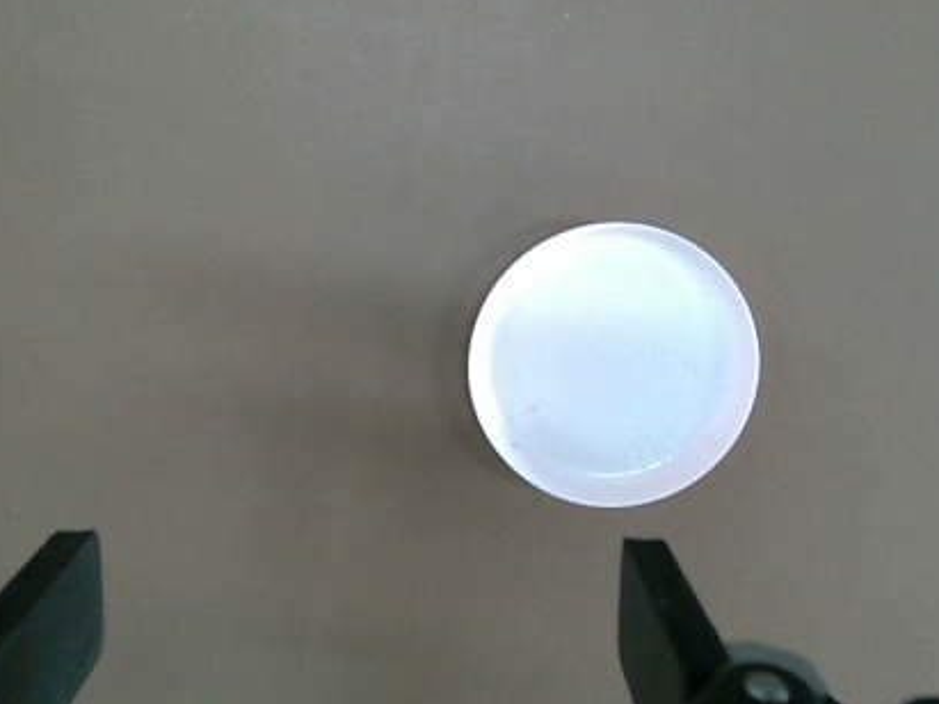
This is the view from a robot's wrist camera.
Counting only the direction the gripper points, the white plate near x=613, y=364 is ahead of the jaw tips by 40.8 cm.
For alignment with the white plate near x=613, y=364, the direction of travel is right.
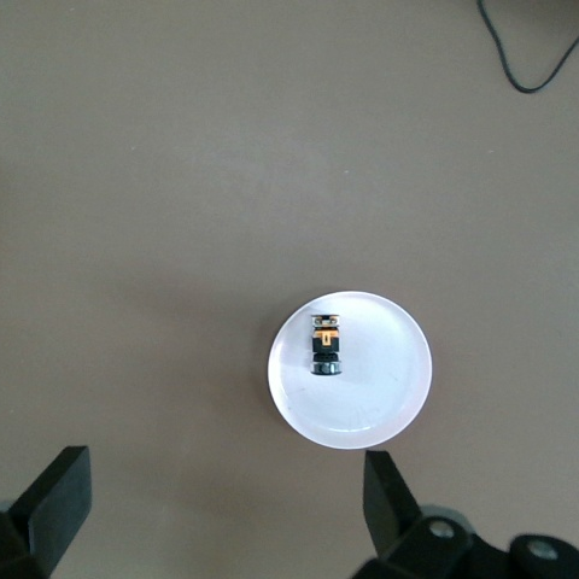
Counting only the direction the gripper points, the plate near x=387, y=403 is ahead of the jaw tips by 37.1 cm.
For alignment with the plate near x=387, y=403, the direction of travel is right.
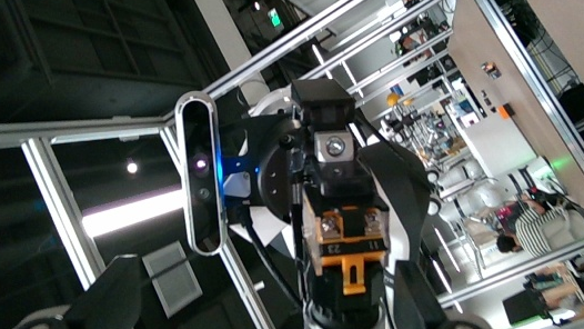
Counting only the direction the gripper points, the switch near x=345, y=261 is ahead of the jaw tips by 5.3 cm.
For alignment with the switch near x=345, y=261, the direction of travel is right.
